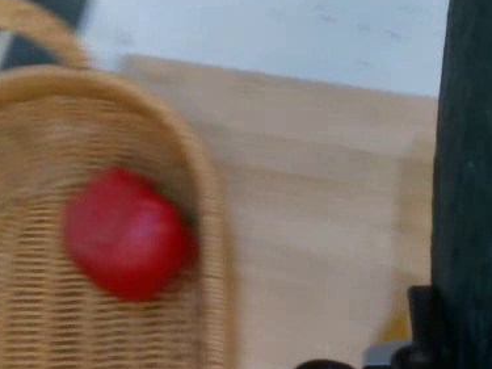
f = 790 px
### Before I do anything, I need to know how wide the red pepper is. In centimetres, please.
7.5

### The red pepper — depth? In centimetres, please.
44.4

